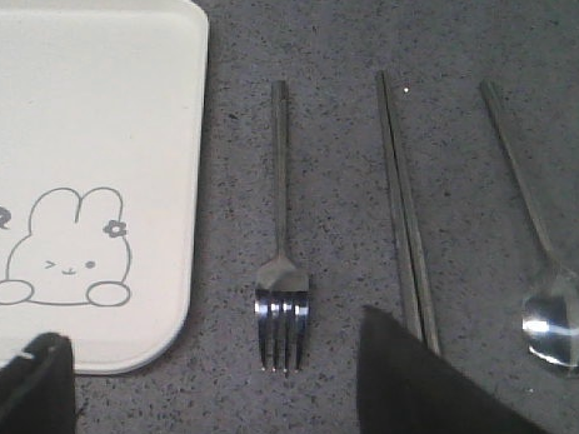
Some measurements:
### Which half of the frame is the better place to drop a tool that must not touch the spoon at (565, 322), left or right?
Left

### After trading the spots of the spoon at (565, 322) and the fork at (281, 258), which way would the fork at (281, 258) have moved in the picture, left or right?
Right

### Which of the long straight knife at (403, 211) or the fork at (281, 258) would a right-to-left scan of the image pass over second?
The fork

### Seen from the wrist camera, if the gripper carried a box over to the long straight knife at (403, 211), which way would the gripper move, left or right?
Right

